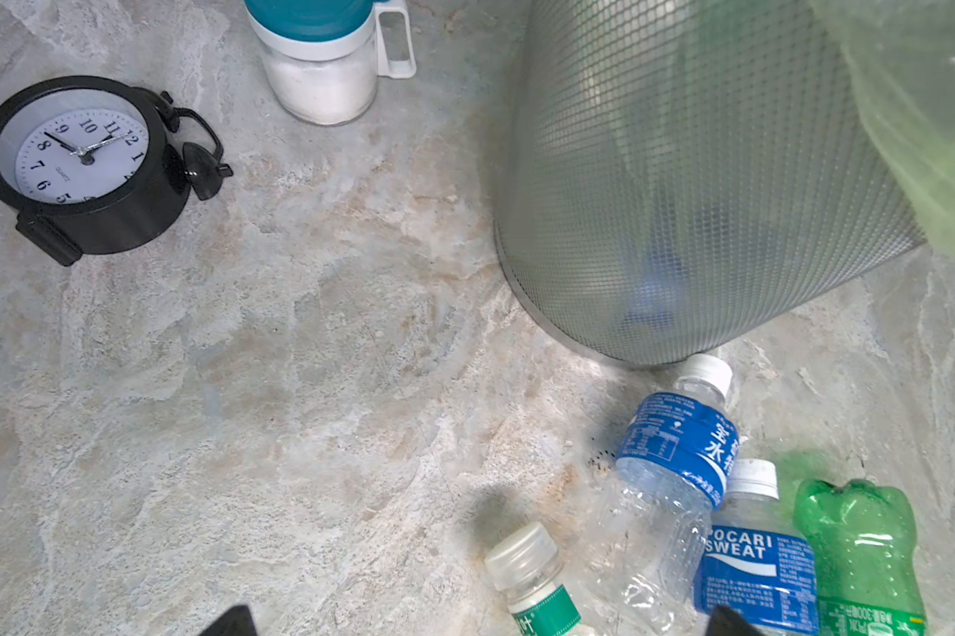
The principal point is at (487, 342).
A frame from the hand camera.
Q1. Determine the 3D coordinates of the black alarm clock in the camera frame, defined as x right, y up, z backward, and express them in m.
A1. -0.267, 0.126, -0.305

